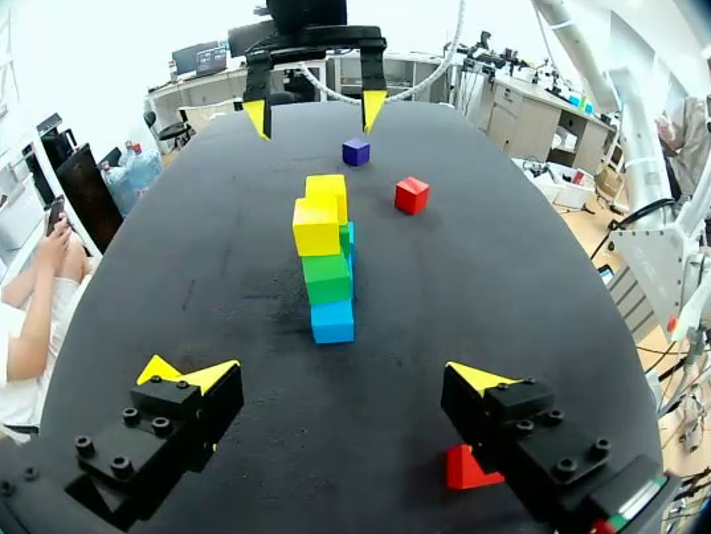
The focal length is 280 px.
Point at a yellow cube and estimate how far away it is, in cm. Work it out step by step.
Pixel: (315, 215)
Opposite edges: (314, 196), (317, 254)
Apparent span = √((317 - 314)² + (254 - 196)²) = 58 px
Actual span ≈ 4.2 cm
Depth = focal length · actual span / apparent span = 280 · 4.2 / 58 = 20.3 cm
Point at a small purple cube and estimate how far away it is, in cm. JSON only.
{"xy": [356, 151], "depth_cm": 38.8}
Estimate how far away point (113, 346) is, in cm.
20.5
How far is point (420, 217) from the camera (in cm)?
32.3
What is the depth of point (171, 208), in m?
0.356
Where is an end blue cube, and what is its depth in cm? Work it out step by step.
Pixel: (332, 318)
Opposite edges: (313, 326), (353, 320)
Apparent span = √((353 - 313)² + (326 - 320)²) = 40 px
Actual span ≈ 2.9 cm
Depth = focal length · actual span / apparent span = 280 · 2.9 / 40 = 20.3 cm
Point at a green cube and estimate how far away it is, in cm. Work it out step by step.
Pixel: (326, 272)
Opposite edges: (324, 255), (331, 301)
Apparent span = √((331 - 324)² + (301 - 255)²) = 47 px
Actual span ≈ 3.4 cm
Depth = focal length · actual span / apparent span = 280 · 3.4 / 47 = 20.3 cm
